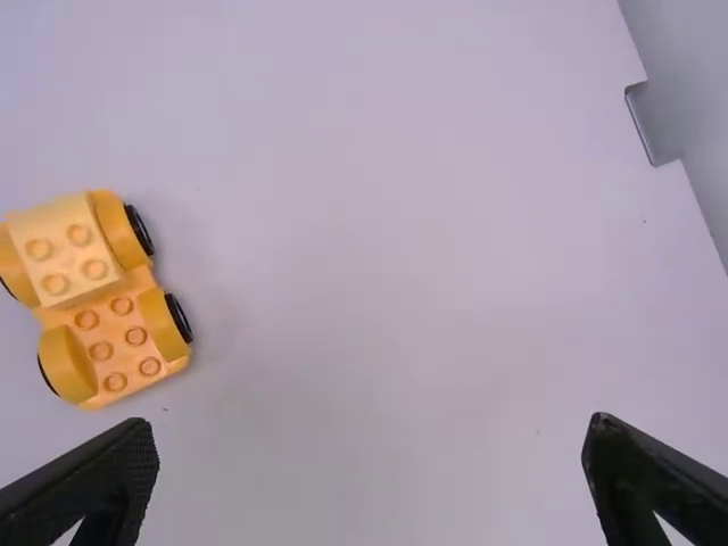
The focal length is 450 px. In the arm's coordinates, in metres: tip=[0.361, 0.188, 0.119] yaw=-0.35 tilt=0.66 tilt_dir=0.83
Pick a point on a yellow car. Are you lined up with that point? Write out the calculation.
Yellow car: pixel (76, 253)
Spot straight below the gripper: (288, 383)
Offset right in the picture ≈ -0.096 m
Offset up in the picture ≈ 0.061 m
Picture right, in the arm's axes = (cos(yaw), sin(yaw)) = (cos(-0.35), sin(-0.35)) = (0.939, -0.343)
Picture up, in the arm's axes = (-sin(yaw), cos(yaw)) = (0.343, 0.939)
Move = offset right × picture right + offset up × picture up = -0.096 × (0.939, -0.343) + 0.061 × (0.343, 0.939) = (-0.069, 0.090) m
Target = tip + move = (0.361, 0.188) + (-0.069, 0.090) = (0.292, 0.278) m
Length of the move = √((-0.069)² + 0.090²) = 0.113 m
Lined up (within 0.02 m)? 0.113 ≥ 0.02, so no
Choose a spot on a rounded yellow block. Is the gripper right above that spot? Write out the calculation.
Rounded yellow block: pixel (64, 361)
Spot straight below the gripper: (288, 383)
Offset right in the picture ≈ -0.099 m
Offset up in the picture ≈ 0.015 m
Picture right, in the arm's axes = (cos(yaw), sin(yaw)) = (cos(-0.35), sin(-0.35)) = (0.939, -0.343)
Picture up, in the arm's axes = (-sin(yaw), cos(yaw)) = (0.343, 0.939)
Move = offset right × picture right + offset up × picture up = -0.099 × (0.939, -0.343) + 0.015 × (0.343, 0.939) = (-0.088, 0.048) m
Target = tip + move = (0.361, 0.188) + (-0.088, 0.048) = (0.273, 0.236) m
Length of the move = √((-0.088)² + 0.048²) = 0.100 m
Lined up (within 0.02 m)? 0.100 ≥ 0.02, so no
